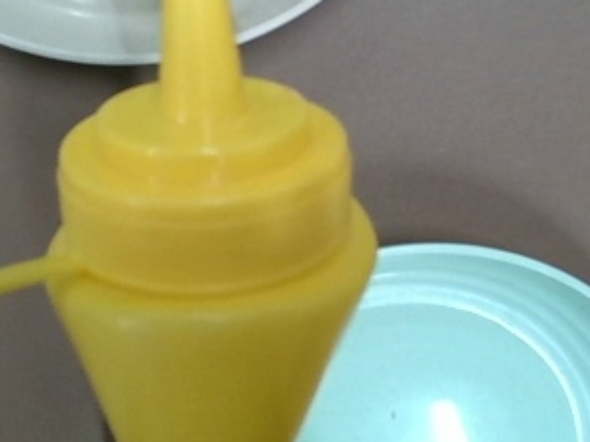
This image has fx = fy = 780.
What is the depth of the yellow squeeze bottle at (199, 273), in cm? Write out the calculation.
Actual size: about 4.0 cm
Opposite edges: (63, 224), (344, 325)
Size in pixels = sqrt((344 - 63)^2 + (325 - 224)^2) = 299 px
Depth = focal length * actual size / size in pixels = 780 * 4.0 / 299 = 10.4 cm
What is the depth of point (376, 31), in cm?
25.6
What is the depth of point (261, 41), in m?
0.25
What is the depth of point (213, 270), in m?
0.10
